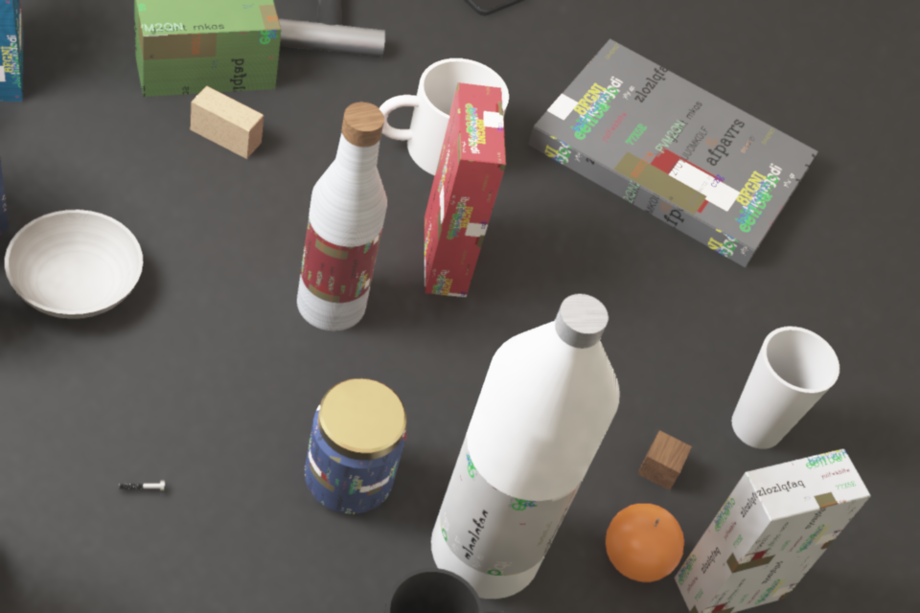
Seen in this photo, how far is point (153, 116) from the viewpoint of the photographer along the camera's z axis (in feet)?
4.286

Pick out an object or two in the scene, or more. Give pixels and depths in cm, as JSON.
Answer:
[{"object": "box", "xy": [770, 533], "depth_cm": 97.6}]

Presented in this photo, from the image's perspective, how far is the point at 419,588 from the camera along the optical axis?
982 millimetres

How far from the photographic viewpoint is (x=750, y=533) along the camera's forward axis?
98.4cm

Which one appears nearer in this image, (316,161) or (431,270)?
(431,270)

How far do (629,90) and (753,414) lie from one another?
0.399 meters

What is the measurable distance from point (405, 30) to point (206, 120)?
0.867ft

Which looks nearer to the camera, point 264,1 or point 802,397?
point 802,397

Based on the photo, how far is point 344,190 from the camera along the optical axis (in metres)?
1.069

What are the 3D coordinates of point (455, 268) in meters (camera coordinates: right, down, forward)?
(-0.004, -0.033, 1.209)

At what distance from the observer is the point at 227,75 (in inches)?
52.11

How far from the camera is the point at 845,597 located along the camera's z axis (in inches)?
44.38

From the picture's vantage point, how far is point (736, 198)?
52.86 inches

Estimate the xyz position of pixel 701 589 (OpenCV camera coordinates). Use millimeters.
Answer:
(186, 217, 1068)

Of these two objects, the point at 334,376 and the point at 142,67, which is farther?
the point at 142,67

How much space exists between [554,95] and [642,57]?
104 millimetres

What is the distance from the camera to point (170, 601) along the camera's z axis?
3.352 feet

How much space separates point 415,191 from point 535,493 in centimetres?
44.7
